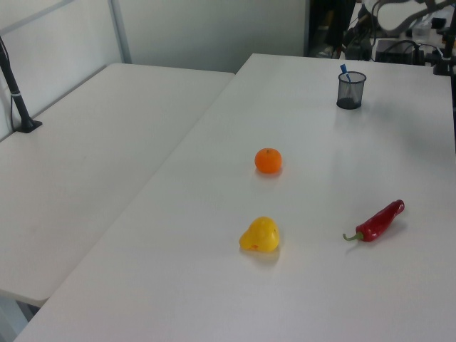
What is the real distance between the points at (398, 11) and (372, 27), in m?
0.216
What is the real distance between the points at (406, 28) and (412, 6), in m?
0.061
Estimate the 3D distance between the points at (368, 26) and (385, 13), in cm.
19.1
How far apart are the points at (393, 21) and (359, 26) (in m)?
0.221
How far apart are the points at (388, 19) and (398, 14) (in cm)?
2.7
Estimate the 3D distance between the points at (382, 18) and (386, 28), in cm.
2.9
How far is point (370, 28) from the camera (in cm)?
128.3
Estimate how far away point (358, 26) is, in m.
1.296
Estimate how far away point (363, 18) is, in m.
1.267
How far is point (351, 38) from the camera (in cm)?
130.0
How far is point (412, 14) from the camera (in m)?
1.047
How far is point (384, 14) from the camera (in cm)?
109.2
